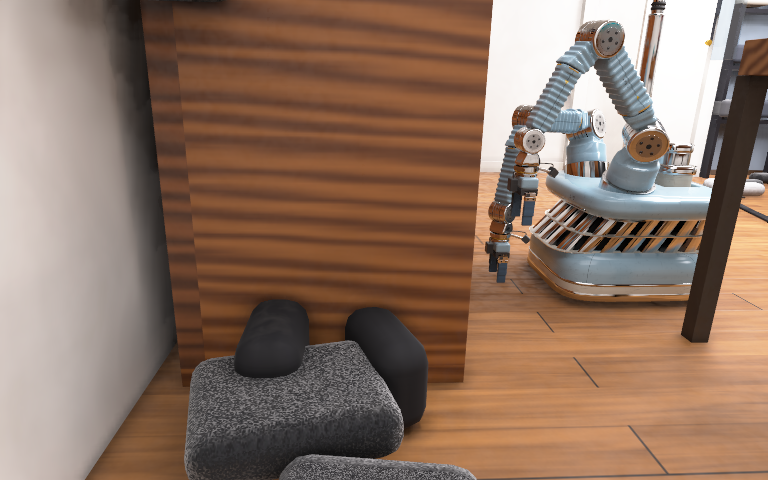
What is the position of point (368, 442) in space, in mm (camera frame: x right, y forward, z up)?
(-25, 835, -333)

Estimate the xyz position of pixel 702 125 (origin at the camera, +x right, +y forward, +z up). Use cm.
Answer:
(253.0, 403.3, 90.9)

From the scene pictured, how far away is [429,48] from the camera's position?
3.247 ft

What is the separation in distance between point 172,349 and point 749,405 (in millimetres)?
1405

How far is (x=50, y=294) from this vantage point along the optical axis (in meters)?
0.795

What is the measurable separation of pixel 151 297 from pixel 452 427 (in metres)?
0.750

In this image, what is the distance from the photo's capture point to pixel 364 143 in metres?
1.036

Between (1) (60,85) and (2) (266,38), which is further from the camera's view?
(2) (266,38)

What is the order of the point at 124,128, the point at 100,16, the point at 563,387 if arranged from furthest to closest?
1. the point at 563,387
2. the point at 124,128
3. the point at 100,16

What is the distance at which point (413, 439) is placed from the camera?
3.352 feet

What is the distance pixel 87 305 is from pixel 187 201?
272mm

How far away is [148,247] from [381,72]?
66.8 centimetres

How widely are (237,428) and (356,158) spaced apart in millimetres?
553

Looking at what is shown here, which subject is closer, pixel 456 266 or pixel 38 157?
pixel 38 157

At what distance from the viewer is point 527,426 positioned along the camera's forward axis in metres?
1.068

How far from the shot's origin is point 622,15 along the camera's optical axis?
152.86 inches

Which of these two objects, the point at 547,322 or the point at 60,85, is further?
the point at 547,322

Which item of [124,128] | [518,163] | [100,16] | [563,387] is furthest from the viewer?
[518,163]

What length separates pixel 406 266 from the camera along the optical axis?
112.2cm

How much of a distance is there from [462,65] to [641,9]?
3.682 metres

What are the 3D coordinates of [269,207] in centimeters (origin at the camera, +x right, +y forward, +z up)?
(-24.0, 106.4, 6.8)

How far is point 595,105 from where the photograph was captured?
407.3cm

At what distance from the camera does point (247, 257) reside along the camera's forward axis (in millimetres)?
1093
